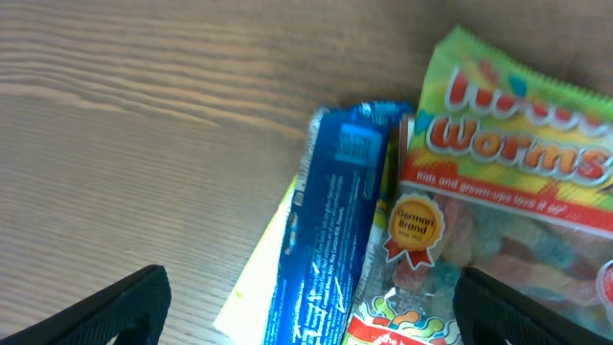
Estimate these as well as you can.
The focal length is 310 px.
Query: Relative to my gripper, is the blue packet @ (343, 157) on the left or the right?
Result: Right
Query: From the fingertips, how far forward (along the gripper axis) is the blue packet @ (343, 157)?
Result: 0.06 meters
